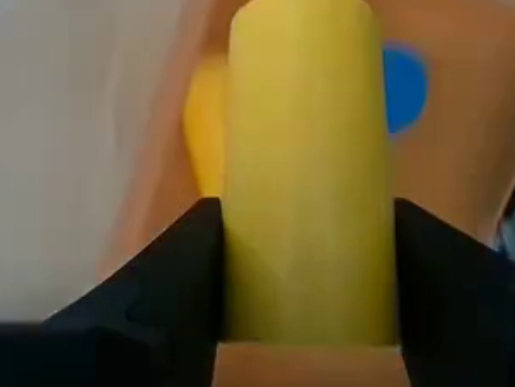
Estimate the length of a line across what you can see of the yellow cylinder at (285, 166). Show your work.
Physical size ~ 2.8 cm
Edges: (225, 168), (388, 164)
Size in pixels = sqrt((388 - 225)**2 + (168 - 164)**2) = 163 px
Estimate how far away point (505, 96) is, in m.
0.269
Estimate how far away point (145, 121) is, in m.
0.219
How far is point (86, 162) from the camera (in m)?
0.216
